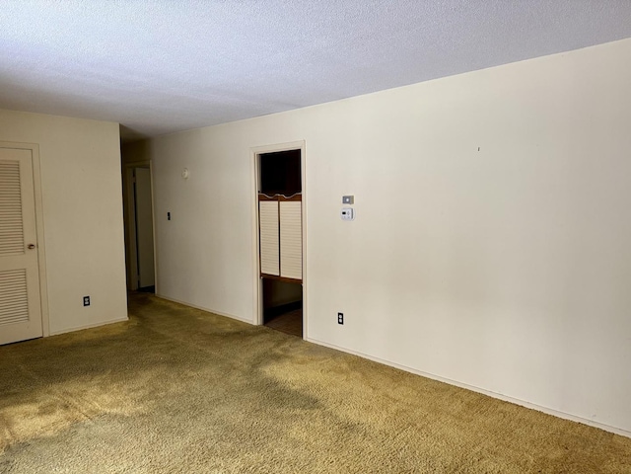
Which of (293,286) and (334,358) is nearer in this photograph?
(334,358)

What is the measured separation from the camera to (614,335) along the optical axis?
2527mm

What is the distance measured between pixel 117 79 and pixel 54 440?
7.94 ft

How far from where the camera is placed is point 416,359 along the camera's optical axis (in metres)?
3.46

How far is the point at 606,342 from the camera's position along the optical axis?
8.38 ft

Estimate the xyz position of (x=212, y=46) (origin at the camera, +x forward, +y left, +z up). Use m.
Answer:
(2.45, 0.59, 1.09)

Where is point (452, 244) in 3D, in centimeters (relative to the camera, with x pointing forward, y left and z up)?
(318, -102, -6)

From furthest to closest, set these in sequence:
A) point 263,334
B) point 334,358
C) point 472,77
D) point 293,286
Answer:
point 293,286 > point 263,334 > point 334,358 > point 472,77

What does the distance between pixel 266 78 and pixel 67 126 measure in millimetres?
2744

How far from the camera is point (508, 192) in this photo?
2.89 m

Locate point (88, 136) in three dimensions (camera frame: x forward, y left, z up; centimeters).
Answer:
(475, 253, 112)

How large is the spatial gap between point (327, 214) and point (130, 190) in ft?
13.2

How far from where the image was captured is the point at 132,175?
264 inches

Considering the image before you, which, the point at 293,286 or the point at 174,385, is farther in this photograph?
the point at 293,286

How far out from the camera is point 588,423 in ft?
8.69

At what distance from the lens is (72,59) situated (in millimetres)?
2645

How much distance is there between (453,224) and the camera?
10.4 feet

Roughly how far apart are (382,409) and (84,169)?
159 inches

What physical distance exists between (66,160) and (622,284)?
5.09 meters

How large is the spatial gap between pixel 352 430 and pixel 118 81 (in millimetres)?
2921

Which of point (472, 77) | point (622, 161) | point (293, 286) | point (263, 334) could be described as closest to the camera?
point (622, 161)

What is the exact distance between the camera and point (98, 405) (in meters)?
2.97

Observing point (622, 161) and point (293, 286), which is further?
point (293, 286)
